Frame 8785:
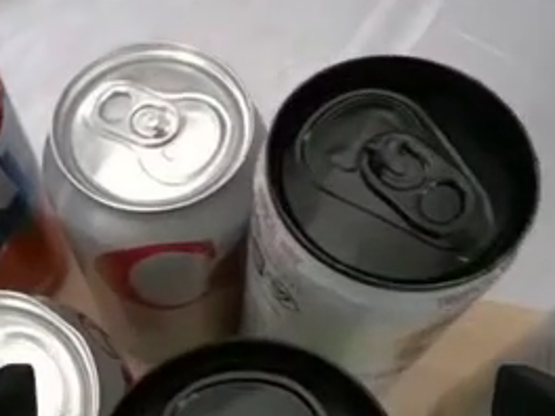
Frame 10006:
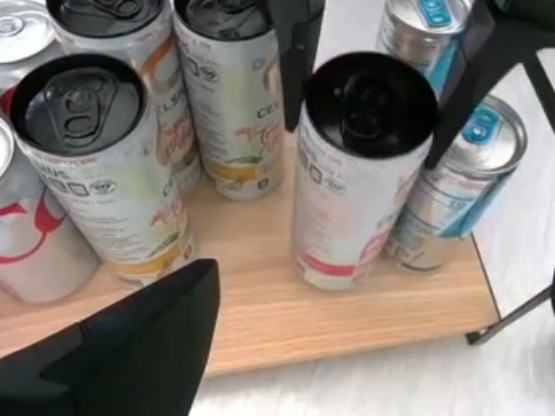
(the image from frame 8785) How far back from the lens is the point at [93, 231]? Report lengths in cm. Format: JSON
{"answer_cm": 17.6}
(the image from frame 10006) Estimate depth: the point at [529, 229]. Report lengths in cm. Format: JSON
{"answer_cm": 41.5}
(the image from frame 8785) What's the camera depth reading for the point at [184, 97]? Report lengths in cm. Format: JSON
{"answer_cm": 18.5}
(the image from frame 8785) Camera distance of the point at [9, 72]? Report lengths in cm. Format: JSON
{"answer_cm": 38.2}
